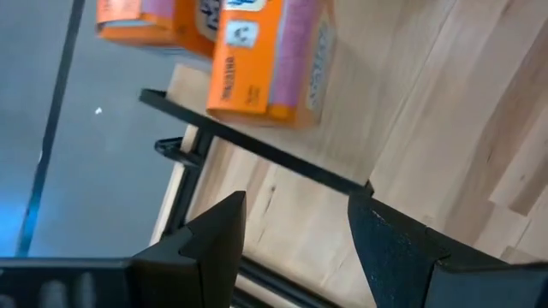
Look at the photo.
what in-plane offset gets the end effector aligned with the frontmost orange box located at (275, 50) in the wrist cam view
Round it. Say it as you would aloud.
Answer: one centimetre left and six centimetres up
